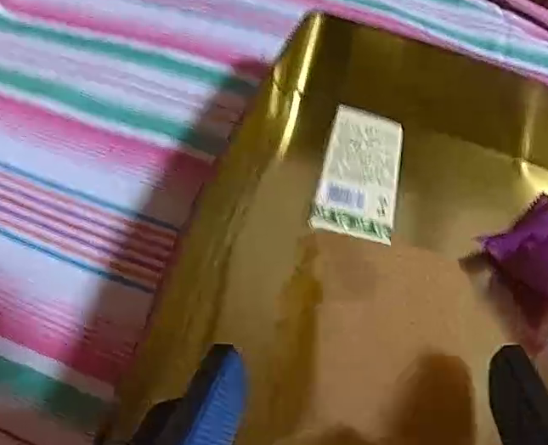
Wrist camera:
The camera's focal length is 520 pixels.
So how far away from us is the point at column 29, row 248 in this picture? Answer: 19.2 centimeters
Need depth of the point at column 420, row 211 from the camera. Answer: 23.5 centimeters
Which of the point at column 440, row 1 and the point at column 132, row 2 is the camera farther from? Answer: The point at column 440, row 1
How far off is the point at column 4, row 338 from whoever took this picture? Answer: 16.8 centimeters
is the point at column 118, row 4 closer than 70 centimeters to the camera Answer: Yes
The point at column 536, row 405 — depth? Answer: 8.5 centimeters
